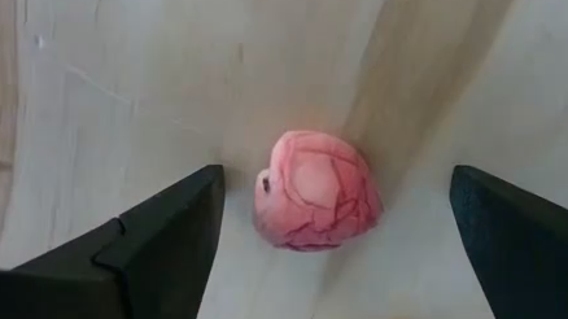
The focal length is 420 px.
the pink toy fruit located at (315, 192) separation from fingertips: 0.7 inches.
